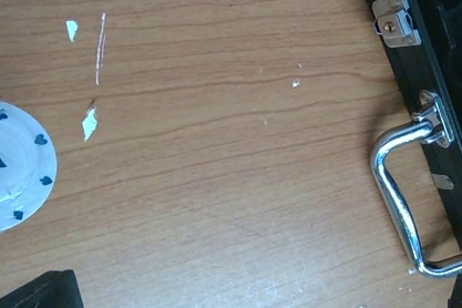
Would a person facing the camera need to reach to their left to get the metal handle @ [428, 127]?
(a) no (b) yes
(b) yes
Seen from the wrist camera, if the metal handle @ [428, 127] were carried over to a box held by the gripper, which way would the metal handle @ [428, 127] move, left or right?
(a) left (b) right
(a) left
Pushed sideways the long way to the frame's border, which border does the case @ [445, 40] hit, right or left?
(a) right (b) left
(b) left
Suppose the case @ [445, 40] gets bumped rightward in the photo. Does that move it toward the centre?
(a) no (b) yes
(a) no
